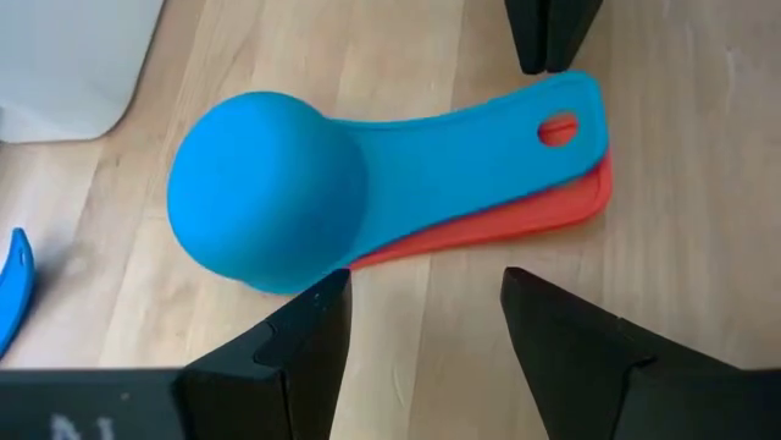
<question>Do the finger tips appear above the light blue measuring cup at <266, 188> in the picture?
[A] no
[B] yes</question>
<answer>A</answer>
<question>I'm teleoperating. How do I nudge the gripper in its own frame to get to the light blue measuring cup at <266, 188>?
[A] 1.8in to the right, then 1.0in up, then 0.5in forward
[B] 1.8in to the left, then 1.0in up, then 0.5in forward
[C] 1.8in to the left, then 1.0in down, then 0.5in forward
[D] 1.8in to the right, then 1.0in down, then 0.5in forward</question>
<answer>B</answer>
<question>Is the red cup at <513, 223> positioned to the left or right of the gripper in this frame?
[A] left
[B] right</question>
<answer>B</answer>
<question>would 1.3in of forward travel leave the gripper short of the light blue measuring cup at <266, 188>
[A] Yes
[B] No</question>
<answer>B</answer>
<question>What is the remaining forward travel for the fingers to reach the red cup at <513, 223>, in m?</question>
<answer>0.012m.</answer>
